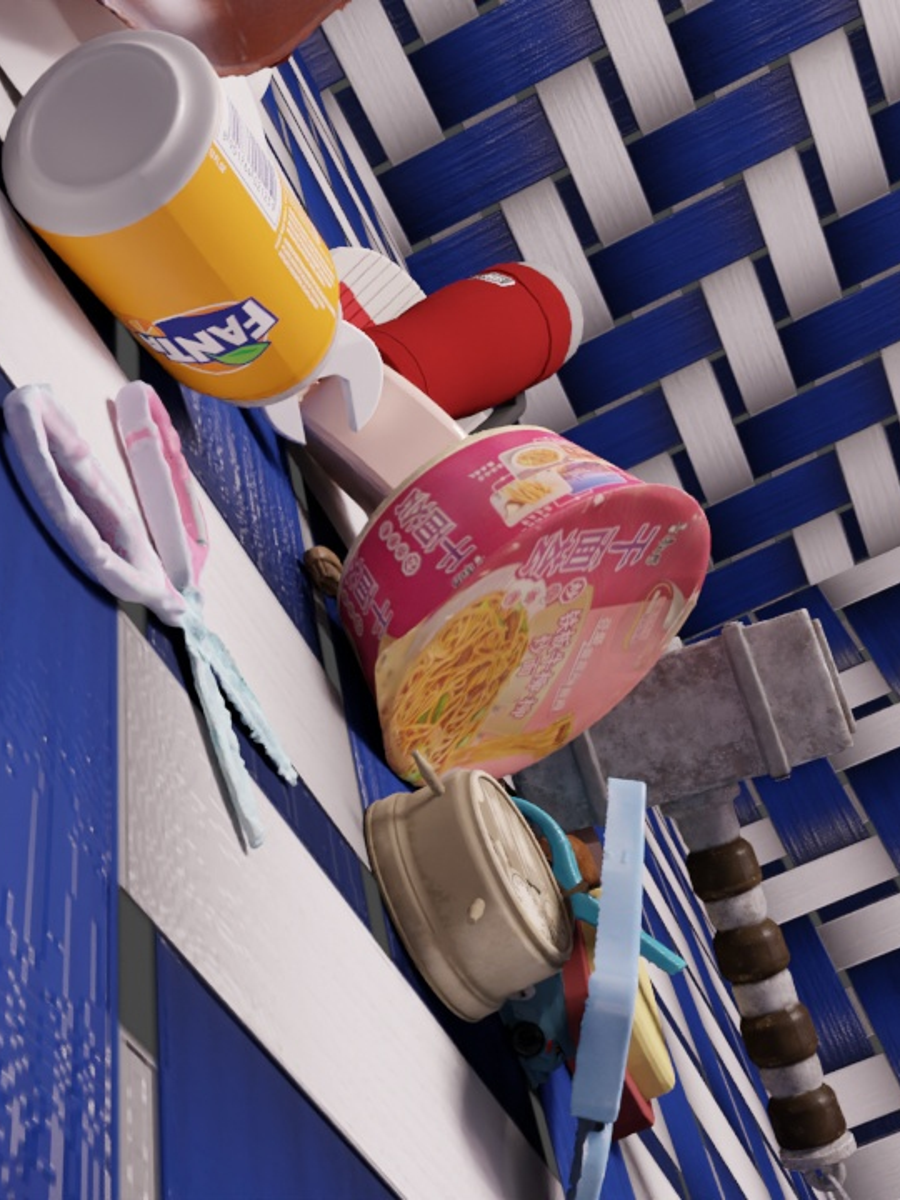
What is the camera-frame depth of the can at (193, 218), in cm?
55.2
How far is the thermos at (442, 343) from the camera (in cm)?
98.6
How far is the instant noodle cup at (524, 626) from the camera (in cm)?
69.8
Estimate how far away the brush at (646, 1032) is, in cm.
83.5
